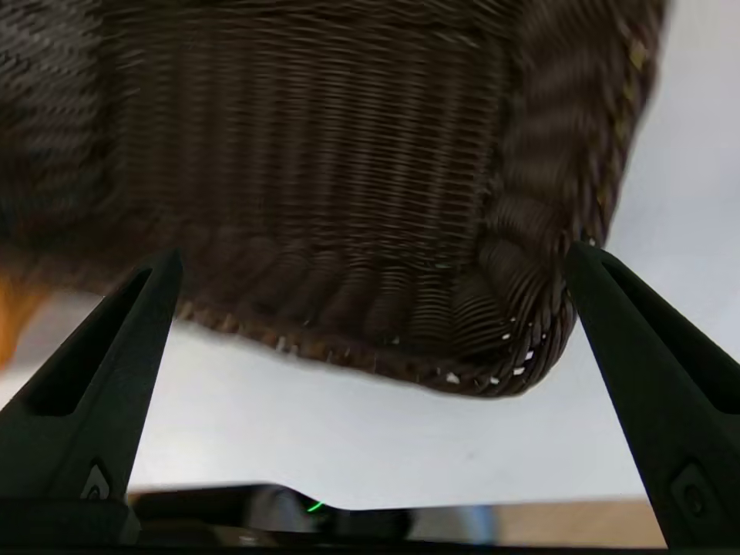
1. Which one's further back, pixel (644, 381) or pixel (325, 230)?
pixel (325, 230)
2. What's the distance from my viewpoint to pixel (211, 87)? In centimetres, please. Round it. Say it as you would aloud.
twenty-nine centimetres
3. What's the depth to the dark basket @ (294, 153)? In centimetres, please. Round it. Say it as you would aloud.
twenty-nine centimetres
